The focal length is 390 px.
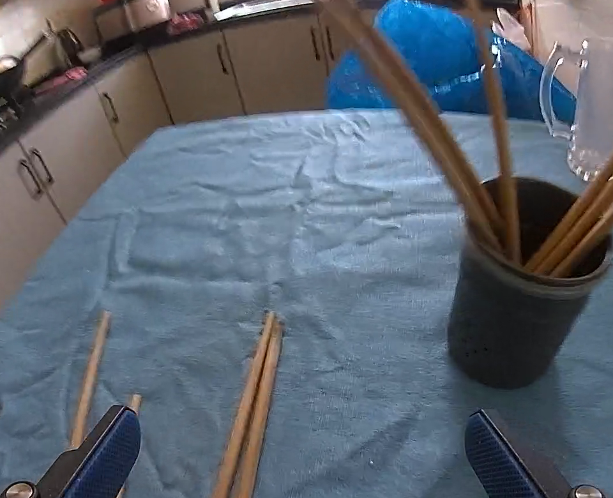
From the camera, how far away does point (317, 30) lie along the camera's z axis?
4.120 feet

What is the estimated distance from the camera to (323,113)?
523mm

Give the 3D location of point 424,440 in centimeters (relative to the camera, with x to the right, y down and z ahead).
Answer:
(6.6, 10.3, 18.9)

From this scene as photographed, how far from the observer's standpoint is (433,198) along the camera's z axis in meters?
0.347

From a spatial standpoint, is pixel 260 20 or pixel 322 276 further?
pixel 260 20

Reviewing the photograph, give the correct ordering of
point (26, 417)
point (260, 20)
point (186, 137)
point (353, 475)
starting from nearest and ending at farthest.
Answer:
point (353, 475) → point (26, 417) → point (186, 137) → point (260, 20)

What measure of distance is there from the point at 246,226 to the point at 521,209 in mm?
237

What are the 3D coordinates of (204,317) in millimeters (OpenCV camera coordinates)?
(-76, 50, 281)

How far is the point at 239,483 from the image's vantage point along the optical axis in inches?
7.18

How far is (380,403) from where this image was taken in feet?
0.693

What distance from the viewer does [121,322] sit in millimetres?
290

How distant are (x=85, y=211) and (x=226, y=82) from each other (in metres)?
1.200

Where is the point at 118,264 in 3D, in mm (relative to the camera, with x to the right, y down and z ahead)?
(-181, 11, 349)

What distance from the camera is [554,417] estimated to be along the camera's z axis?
181 millimetres

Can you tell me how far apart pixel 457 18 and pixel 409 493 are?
0.769m

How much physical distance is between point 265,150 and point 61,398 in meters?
0.351

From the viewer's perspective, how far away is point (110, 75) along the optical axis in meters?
1.218

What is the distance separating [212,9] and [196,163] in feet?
4.752

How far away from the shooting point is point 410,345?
0.238 m

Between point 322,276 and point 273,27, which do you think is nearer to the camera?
point 322,276

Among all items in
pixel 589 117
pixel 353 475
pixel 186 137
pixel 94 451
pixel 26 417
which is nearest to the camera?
pixel 94 451

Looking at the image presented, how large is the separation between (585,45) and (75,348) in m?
0.558

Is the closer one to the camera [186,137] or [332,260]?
[332,260]
